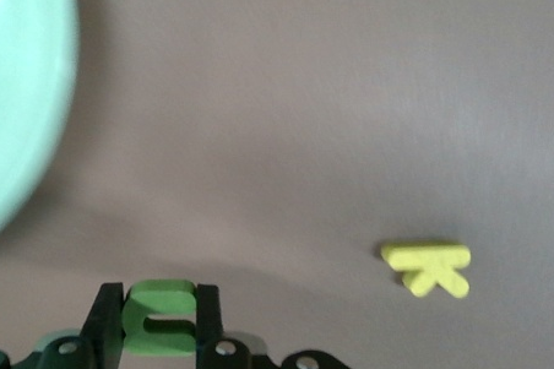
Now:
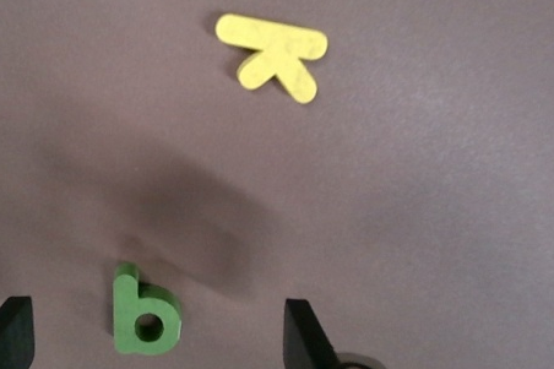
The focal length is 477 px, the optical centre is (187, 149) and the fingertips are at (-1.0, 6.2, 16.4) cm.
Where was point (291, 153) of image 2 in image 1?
[457, 332]
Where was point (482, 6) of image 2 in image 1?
out of view
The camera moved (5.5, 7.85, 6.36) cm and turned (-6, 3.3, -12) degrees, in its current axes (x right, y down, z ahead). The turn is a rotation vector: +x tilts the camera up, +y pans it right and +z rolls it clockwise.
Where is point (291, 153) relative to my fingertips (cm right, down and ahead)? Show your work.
In image 1: (457, 332)
Lens distortion: small
With the camera's turn undone = (457, 332) rotated by (6, -3.3, 12) degrees = (377, 318)
Shift in y = 318 − 153 = 165 px
Pixels from centre = 318 − 149 = 169 px
Depth = (focal length × move down − pixels from centre × move ahead) / shift = (477 × 7.85 − 169 × 6.36) / 165 = (3744.45 − 1074.84) / 165 = 2669.61 / 165 = 16.2 cm
Right of the camera = (x − centre x) × depth / focal length = (291 − 187) × 16.2 / 477 = 3.5 cm
Down from the camera = (y − centre y) × depth / focal length = (153 − 149) × 16.2 / 477 = 0.1 cm
From the fingertips = (right, down, depth) − fingertips = (3.5, 0.1, 16.2) − (-1.0, 6.2, 16.4) = (4.5, -6.1, -0.2) cm
Is that point where the fingertips would close? no
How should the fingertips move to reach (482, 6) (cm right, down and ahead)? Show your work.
In image 1: out of view, so can't triangulate
Depth ≈ 14.7 cm
Right of the camera = (x − centre x) × depth / focal length = (482 − 187) × 14.7 / 477 = 9.1 cm
Down from the camera = (y − centre y) × depth / focal length = (6 − 149) × 14.7 / 477 = -4.4 cm
From the fingertips = (right, down, depth) − fingertips = (9.1, -4.4, 14.7) − (-1.0, 6.2, 16.4) = (10.1, -10.6, -1.7) cm
Is that point where the fingertips would close? no
